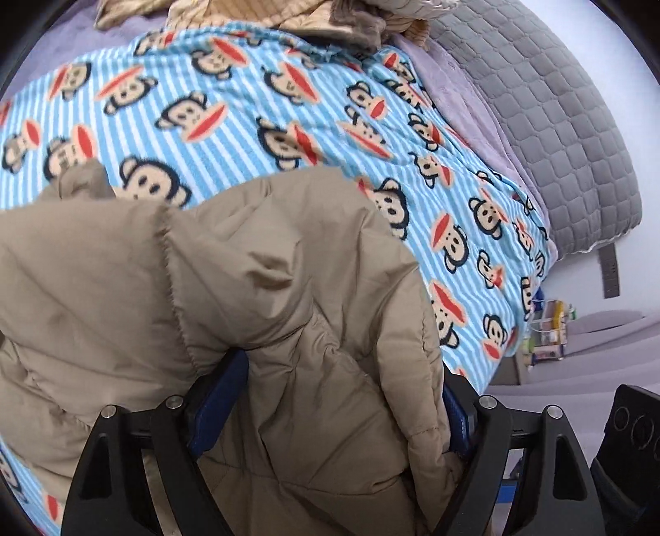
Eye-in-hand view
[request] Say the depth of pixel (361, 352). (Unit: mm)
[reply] 111 mm
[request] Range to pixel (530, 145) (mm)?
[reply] 471 mm
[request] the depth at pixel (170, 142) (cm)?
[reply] 18.1 cm
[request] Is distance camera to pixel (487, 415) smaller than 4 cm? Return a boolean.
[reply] false
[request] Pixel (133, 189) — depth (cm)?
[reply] 16.0 cm
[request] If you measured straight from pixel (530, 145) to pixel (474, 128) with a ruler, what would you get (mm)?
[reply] 299 mm
